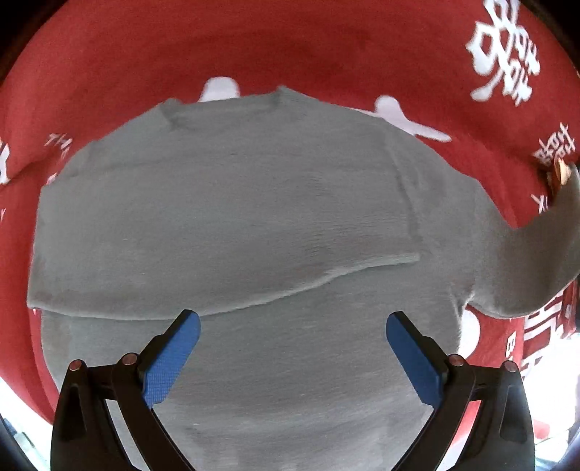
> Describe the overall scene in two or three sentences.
A grey garment lies partly folded on a red cloth with white printed designs. Two black gripper fingers with blue inner pads reach in from the bottom of the view, one on each side.
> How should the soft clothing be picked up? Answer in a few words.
Pinch an edge gently and lift slowly.
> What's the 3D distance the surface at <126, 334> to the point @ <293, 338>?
0.124m
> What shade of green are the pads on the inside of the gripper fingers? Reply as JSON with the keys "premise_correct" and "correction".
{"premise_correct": false, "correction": "The pads on the inside of the gripper fingers are blue, not green."}
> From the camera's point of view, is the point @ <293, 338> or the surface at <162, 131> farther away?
the surface at <162, 131>
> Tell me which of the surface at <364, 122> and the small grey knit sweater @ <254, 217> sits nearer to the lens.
the small grey knit sweater @ <254, 217>
